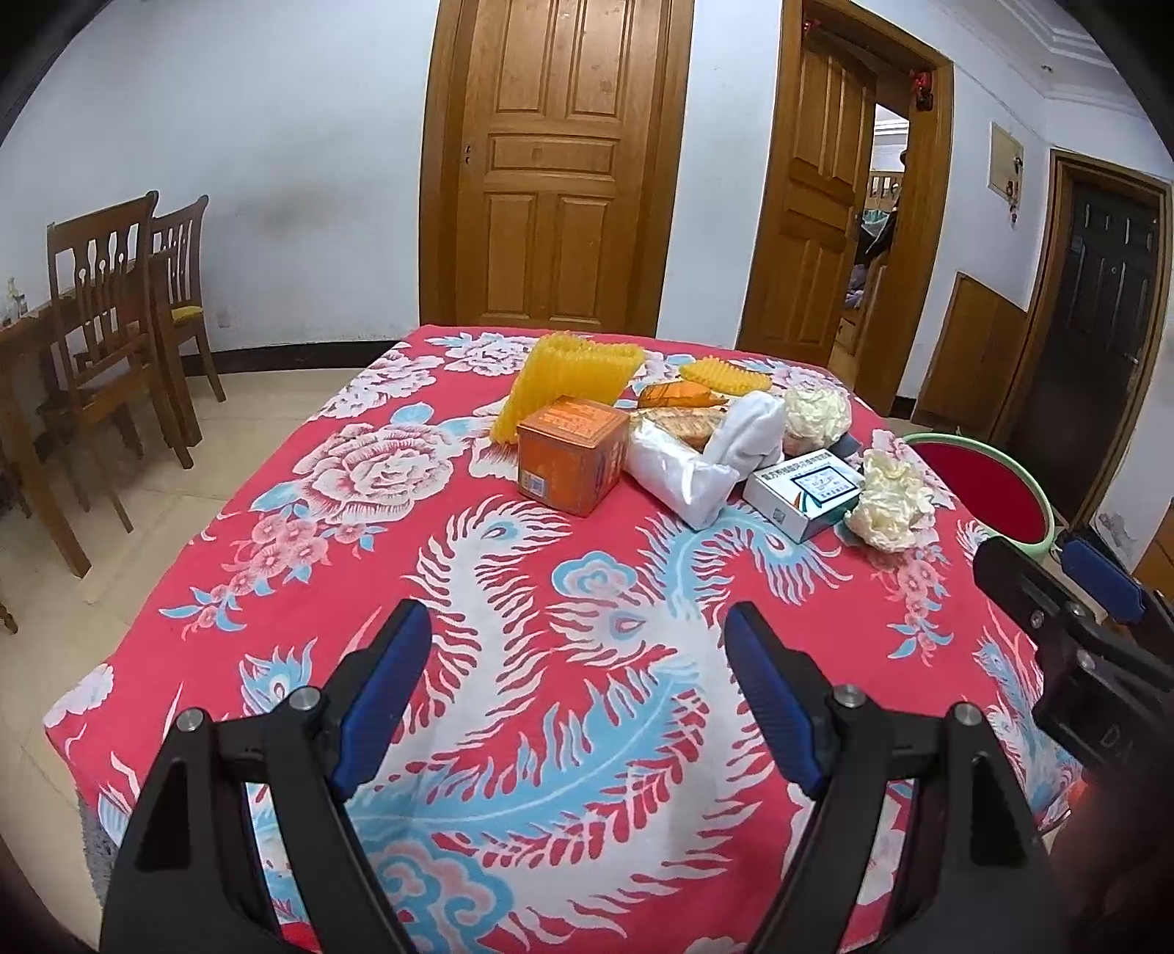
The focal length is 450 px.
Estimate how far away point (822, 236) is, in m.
1.807
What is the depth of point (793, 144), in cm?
144.4
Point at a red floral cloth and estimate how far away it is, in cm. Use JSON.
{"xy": [580, 787], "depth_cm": 12.3}
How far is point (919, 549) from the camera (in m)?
0.237
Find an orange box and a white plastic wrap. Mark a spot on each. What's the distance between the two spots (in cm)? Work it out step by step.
Orange box: pixel (572, 442), depth: about 21.9 cm
White plastic wrap: pixel (690, 485), depth: about 23.6 cm
Gap in the image plane: about 6.6 cm
Depth gap = 23.6 - 21.9 = 1.7 cm
Total distance = sqrt(gap in the image plane^2 + depth gap^2) = sqrt(6.6^2 + 1.7^2) = 6.8 cm
